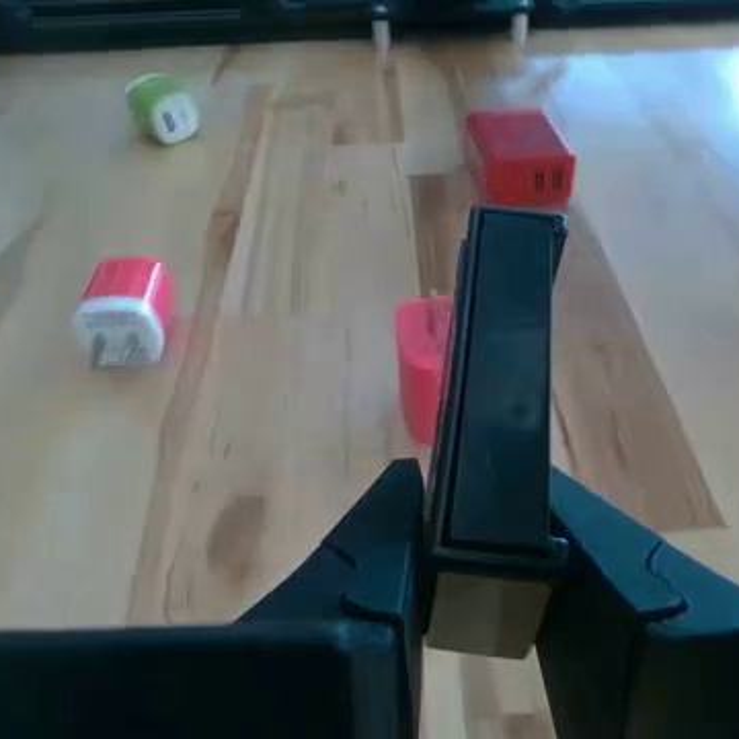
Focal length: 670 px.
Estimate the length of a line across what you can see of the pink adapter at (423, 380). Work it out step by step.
True size: about 5.2 cm
Endpoints: (423, 296), (423, 446)
Size in the image = 446 - 296 = 150 px
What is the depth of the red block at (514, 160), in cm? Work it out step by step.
True size: about 4.8 cm
Endpoints: (479, 160), (575, 160)
Size in the image = 575 - 479 = 96 px
Distance from the camera = focal length * true size / size in the image = 670 * 4.8 / 96 = 33.5 cm
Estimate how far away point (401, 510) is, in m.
0.085
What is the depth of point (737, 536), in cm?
20.5
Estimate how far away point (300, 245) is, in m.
0.323
